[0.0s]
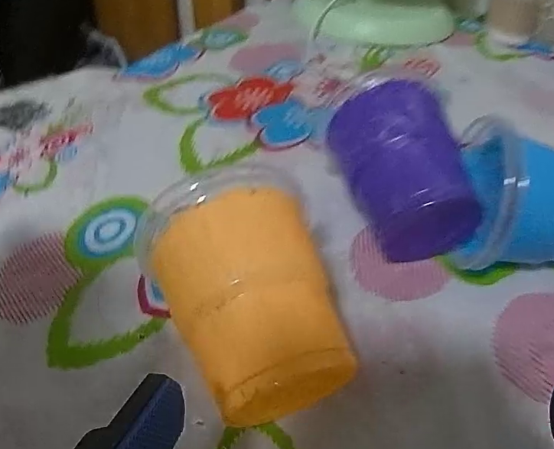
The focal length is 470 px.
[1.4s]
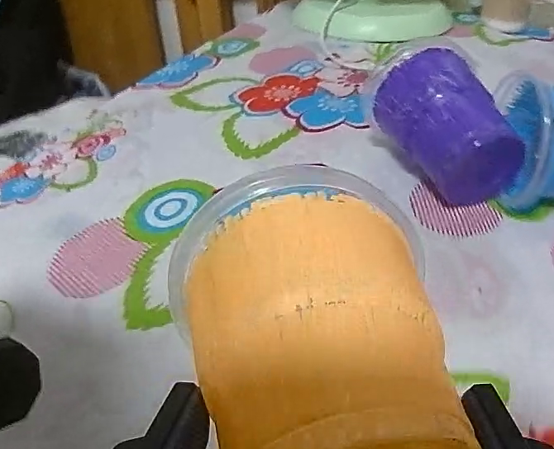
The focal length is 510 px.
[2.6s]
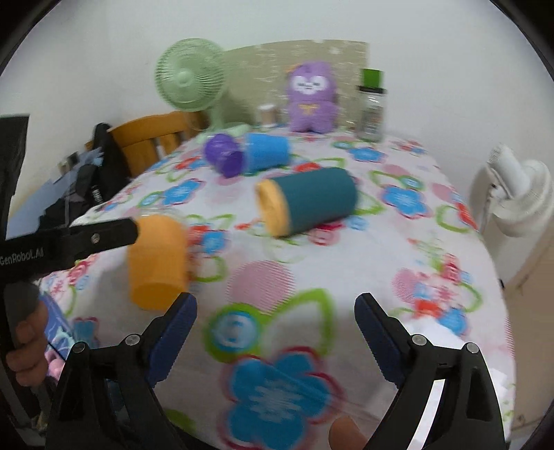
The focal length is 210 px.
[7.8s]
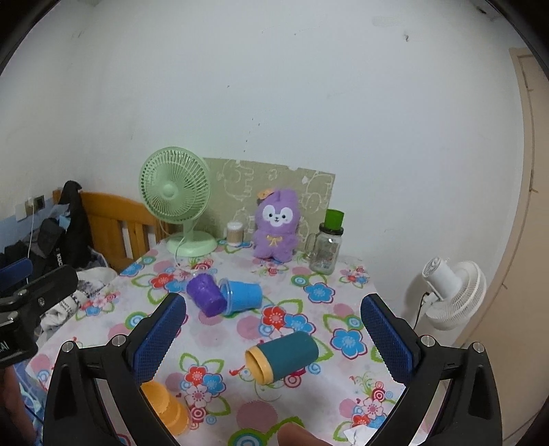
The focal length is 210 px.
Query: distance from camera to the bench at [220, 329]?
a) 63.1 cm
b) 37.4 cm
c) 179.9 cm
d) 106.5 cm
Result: b)
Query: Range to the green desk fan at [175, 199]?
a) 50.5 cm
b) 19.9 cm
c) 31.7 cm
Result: a)
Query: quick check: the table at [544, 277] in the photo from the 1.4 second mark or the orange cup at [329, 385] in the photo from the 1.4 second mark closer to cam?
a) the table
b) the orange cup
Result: b)
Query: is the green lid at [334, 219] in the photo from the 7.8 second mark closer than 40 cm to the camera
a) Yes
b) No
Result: b)
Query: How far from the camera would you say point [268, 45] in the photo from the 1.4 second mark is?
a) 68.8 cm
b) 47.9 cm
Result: b)
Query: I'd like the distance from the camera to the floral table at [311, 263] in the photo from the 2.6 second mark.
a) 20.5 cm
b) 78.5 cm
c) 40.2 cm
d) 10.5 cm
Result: a)
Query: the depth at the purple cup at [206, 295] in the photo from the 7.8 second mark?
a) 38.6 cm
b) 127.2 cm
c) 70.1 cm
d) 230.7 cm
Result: a)
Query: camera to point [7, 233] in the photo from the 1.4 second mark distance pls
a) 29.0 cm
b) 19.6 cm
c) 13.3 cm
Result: a)
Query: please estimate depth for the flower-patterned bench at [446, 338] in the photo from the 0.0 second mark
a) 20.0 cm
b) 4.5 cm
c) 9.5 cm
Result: a)
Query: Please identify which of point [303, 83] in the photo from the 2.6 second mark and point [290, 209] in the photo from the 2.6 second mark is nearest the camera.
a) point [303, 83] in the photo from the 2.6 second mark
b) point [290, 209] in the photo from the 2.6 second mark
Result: b)
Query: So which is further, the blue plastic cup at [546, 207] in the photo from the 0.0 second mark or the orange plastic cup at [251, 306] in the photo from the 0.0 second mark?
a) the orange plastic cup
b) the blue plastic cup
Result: b)
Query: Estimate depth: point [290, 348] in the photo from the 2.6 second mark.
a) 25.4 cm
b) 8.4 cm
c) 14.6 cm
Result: c)
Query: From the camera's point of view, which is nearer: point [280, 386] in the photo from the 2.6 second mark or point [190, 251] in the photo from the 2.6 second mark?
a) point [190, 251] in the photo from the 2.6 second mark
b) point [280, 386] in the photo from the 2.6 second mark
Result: b)
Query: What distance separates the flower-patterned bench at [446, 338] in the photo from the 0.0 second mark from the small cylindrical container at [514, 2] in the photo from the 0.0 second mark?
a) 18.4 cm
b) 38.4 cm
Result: b)
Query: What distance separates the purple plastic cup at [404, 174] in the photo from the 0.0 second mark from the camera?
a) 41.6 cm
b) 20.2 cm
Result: b)
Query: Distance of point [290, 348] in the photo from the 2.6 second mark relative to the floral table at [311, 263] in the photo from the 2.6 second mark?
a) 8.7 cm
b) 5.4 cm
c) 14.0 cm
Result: a)
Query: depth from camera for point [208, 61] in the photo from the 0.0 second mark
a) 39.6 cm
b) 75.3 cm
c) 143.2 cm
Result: a)
